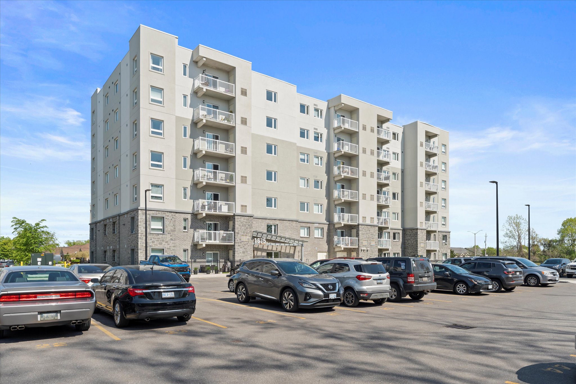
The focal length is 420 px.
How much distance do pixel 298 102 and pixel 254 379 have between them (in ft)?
136

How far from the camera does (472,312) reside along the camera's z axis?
14.0m

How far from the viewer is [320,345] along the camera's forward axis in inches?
343

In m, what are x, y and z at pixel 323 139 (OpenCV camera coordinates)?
(4.05, -5.93, 47.53)

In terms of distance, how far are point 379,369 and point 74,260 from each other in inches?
2199

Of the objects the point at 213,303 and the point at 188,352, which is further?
the point at 213,303

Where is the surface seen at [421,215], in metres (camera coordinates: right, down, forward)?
(18.01, 3.12, 56.44)

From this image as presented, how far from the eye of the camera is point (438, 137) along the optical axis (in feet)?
204

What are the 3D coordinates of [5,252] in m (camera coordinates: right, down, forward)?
(-37.68, 8.03, 55.66)

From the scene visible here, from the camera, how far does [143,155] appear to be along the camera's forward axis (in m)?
34.0

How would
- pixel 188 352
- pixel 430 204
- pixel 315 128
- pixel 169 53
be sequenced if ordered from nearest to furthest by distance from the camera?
pixel 188 352 < pixel 169 53 < pixel 315 128 < pixel 430 204

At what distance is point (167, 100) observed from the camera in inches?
1404

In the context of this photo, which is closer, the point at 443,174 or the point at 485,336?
the point at 485,336

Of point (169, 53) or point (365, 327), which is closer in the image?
point (365, 327)

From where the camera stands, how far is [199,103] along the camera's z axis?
125ft

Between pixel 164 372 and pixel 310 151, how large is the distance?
4046cm

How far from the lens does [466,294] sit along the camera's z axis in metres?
20.1

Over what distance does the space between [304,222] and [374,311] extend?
31052 millimetres

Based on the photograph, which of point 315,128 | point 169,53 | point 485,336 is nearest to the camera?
point 485,336

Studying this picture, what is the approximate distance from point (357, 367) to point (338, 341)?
204 centimetres

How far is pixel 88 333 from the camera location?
9.52 m

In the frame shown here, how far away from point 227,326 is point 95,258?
41040mm

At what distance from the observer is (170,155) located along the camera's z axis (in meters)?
35.5
